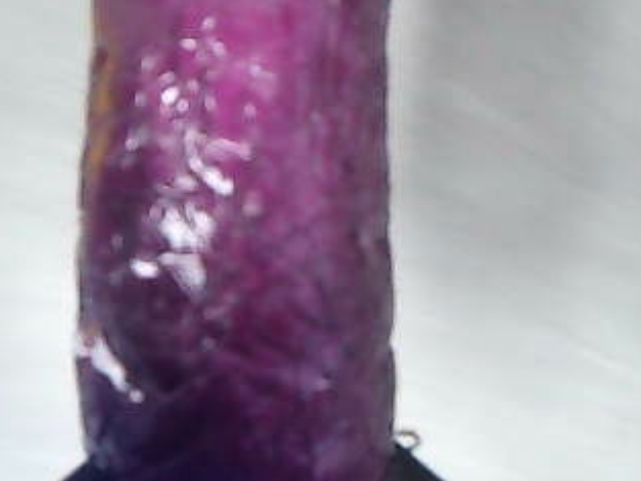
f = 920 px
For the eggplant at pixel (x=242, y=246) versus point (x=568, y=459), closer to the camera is the eggplant at pixel (x=242, y=246).
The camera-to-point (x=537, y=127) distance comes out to eight inches.
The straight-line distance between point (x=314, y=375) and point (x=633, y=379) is five inches.
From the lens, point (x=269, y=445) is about four inches away.
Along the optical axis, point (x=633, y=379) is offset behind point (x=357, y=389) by four inches.
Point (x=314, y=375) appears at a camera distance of four inches.
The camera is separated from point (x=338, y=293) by four inches.
